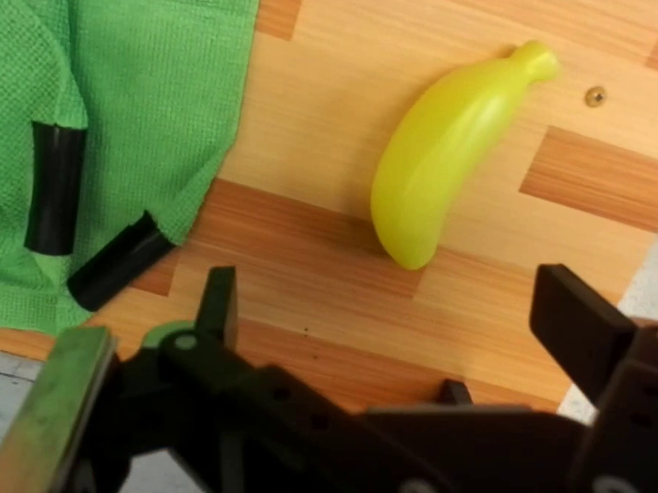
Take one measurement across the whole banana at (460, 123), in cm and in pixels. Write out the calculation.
Physical span ≈ 8.1 cm
Opposite edges: (380, 242), (506, 56)
Apparent span = √((506 - 380)² + (242 - 56)²) = 225 px
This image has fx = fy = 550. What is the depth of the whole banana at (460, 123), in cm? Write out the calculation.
Depth = focal length × physical span / apparent span = 550 × 8.1 / 225 = 19.8 cm
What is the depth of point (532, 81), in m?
0.196
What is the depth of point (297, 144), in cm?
22.4
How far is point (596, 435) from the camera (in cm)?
8.1
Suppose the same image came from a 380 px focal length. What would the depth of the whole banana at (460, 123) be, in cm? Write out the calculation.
Depth = focal length × physical span / apparent span = 380 × 8.1 / 225 = 13.7 cm
